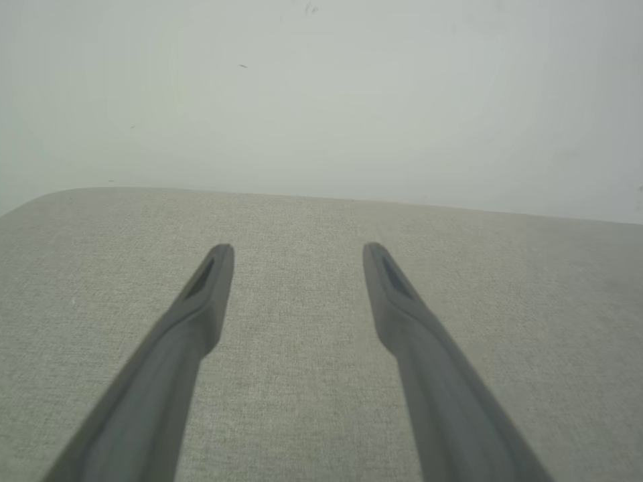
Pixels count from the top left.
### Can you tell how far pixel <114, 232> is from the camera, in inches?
Roughly 14.1 in.

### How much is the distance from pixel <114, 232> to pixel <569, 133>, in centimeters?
Roughly 78.0 cm.

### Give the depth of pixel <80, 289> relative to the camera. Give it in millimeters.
Roughly 278 mm.

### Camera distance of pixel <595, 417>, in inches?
Roughly 9.0 in.

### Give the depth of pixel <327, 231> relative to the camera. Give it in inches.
Roughly 15.7 in.

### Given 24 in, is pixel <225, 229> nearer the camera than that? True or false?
True.

